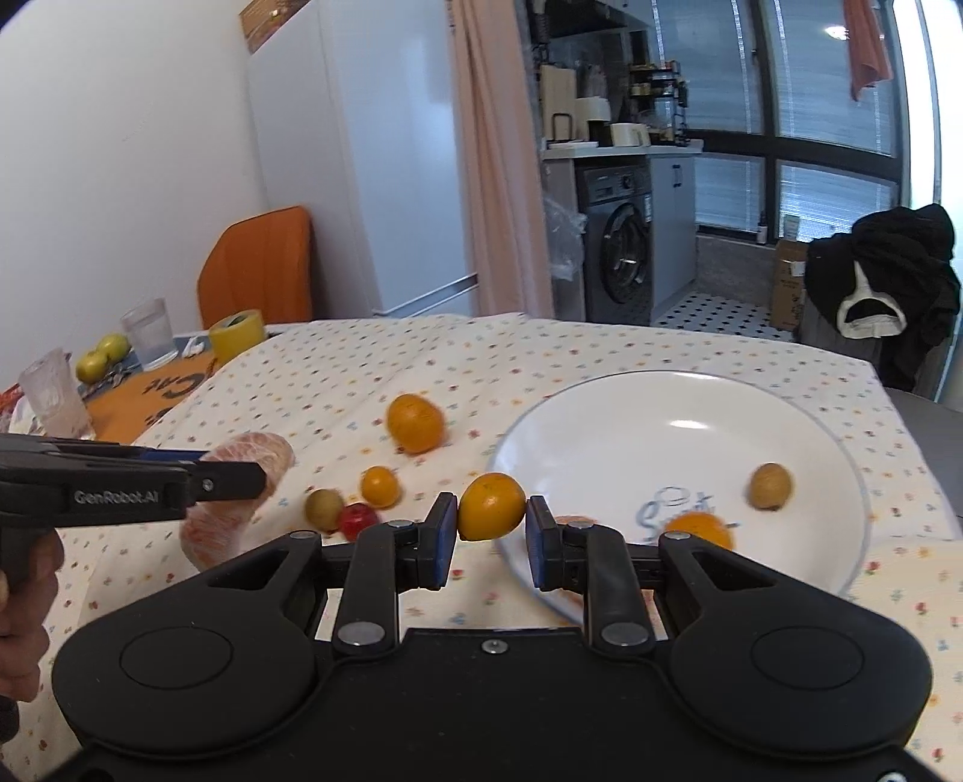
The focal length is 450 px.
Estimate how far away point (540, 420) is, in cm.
27.8
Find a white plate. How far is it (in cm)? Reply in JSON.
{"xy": [630, 452], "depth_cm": 27.5}
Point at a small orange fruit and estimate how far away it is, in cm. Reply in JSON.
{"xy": [379, 487], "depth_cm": 26.7}
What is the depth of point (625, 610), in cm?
6.3
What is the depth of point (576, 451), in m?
0.276
